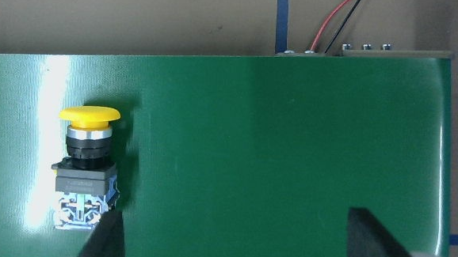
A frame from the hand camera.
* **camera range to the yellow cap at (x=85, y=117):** 9.7 in
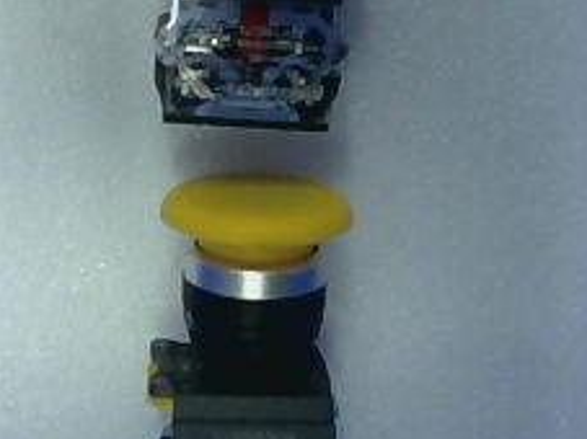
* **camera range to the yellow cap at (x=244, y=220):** 9.2 in
